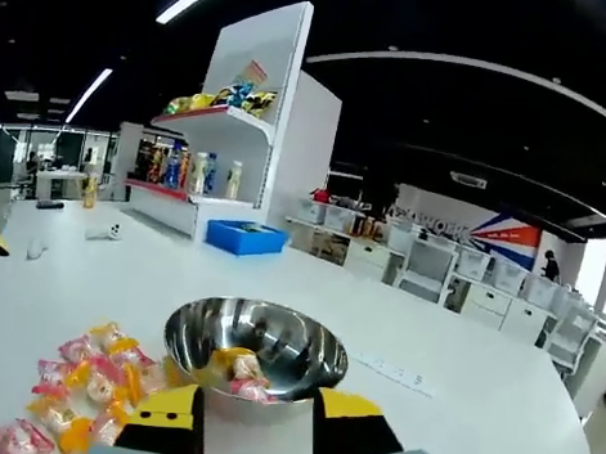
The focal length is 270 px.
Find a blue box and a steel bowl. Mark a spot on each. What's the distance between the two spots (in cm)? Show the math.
Blue box: at (228, 236), depth ≈ 95.8 cm
Steel bowl: at (301, 358), depth ≈ 30.7 cm
Offset in the image plane ≈ 26.6 cm
Depth offset = 95.8 - 30.7 = 65.1 cm
Distance = √(offset in the image plane² + depth offset²) = √(26.6² + 65.1²) = 70.3 cm
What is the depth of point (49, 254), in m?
0.555
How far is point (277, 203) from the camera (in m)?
2.964
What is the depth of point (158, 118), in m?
1.262
